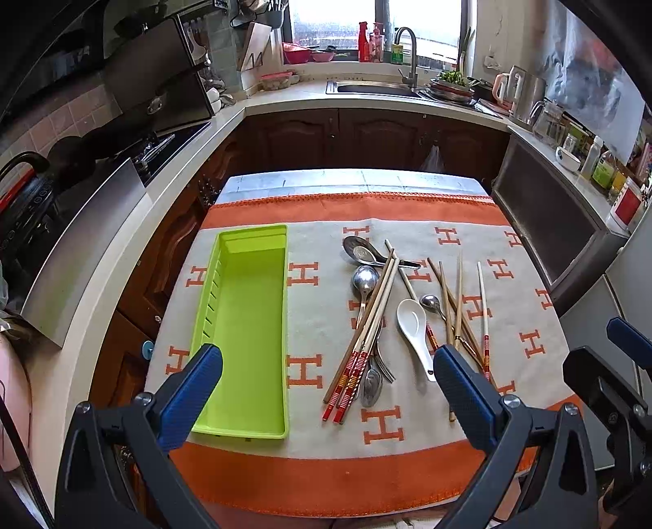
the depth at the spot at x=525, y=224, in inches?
28.5

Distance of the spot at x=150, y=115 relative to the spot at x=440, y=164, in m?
1.046

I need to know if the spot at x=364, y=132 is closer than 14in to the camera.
nope

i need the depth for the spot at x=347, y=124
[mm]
811

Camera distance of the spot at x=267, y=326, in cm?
32.5

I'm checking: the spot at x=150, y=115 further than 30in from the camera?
nope

